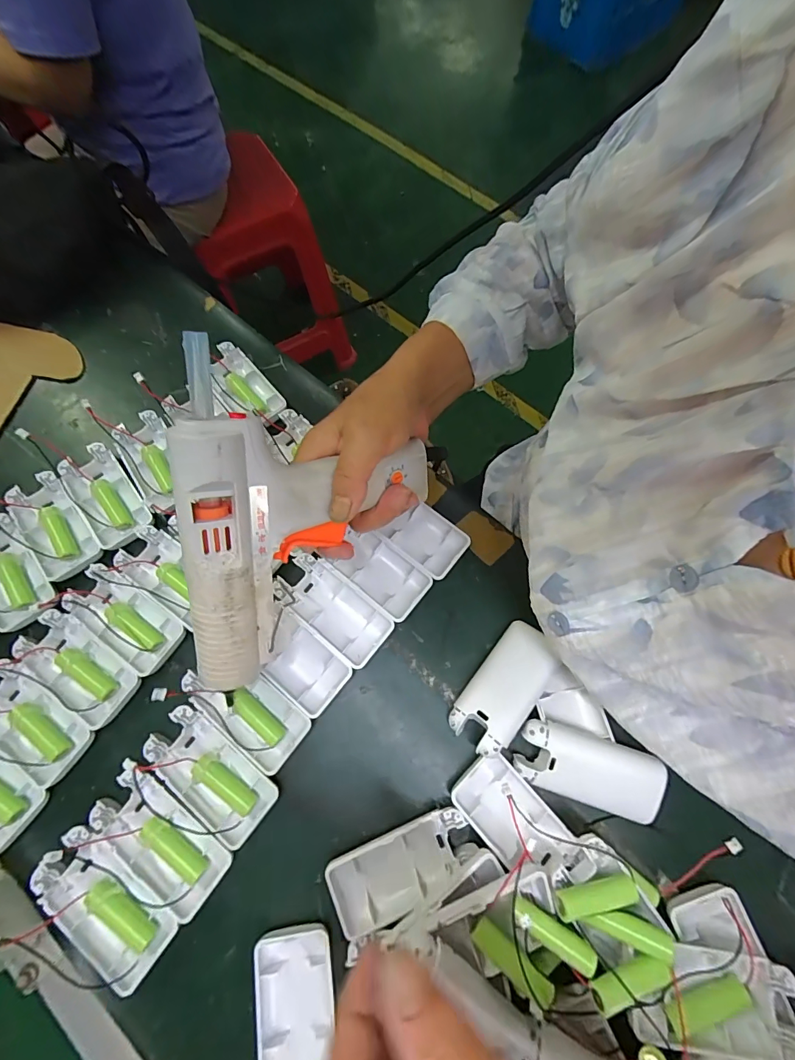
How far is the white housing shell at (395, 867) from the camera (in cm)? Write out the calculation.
Opposite edges: (328, 892), (467, 825)
Actual size ≈ 10.1 cm
Size in pixels = √((467 - 328)² + (892 - 825)²) = 154 px
Focal length ≈ 430 px
Depth = focal length × actual size / size in pixels = 430 × 10.1 / 154 = 28.2 cm
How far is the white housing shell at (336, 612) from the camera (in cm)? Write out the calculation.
Opposite edges: (293, 560), (382, 645)
Actual size ≈ 9.7 cm
Size in pixels = √((382 - 293)² + (645 - 560)²) = 123 px
Depth = focal length × actual size / size in pixels = 430 × 9.7 / 123 = 33.9 cm
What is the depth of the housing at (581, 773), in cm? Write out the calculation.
Opposite edges: (521, 735), (666, 788)
Actual size ≈ 10.7 cm
Size in pixels = √((666 - 521)² + (788 - 735)²) = 154 px
Depth = focal length × actual size / size in pixels = 430 × 10.7 / 154 = 29.9 cm
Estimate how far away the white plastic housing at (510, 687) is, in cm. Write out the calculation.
Opposite edges: (534, 628), (458, 735)
Actual size ≈ 9.5 cm
Size in pixels = √((534 - 458)² + (735 - 628)²) = 131 px
Depth = focal length × actual size / size in pixels = 430 × 9.5 / 131 = 31.2 cm
